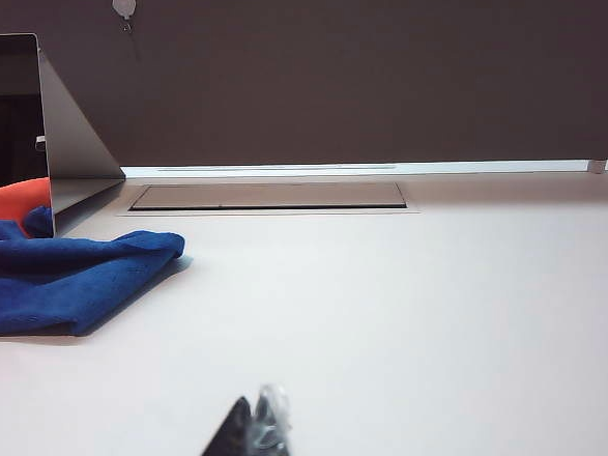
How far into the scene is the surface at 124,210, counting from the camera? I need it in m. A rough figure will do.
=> 0.63 metres
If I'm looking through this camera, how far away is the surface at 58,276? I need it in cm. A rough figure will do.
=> 45 centimetres
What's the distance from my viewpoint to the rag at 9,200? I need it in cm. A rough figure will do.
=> 59 centimetres
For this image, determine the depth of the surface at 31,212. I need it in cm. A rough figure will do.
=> 60 centimetres
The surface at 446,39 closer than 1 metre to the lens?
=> yep
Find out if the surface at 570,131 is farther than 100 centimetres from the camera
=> nope
